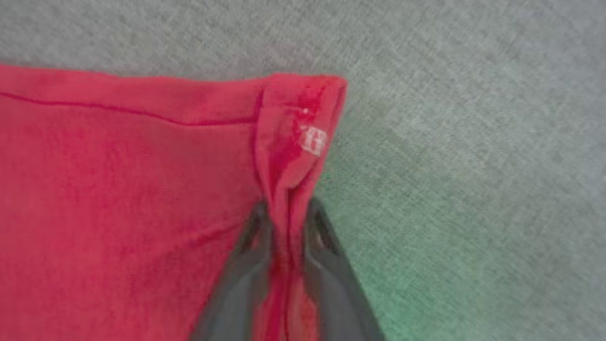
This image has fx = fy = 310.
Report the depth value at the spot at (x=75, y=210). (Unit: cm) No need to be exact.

Somewhere near 8 cm.

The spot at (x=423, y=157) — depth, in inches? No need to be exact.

Looks like 4 in.

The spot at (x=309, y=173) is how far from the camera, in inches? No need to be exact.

I'd estimate 3 in.

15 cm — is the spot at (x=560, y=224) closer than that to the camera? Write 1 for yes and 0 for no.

1

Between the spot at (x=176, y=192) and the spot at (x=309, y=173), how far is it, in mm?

Roughly 37 mm in a straight line.

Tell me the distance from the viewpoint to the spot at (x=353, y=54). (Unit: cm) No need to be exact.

I'd say 10 cm.

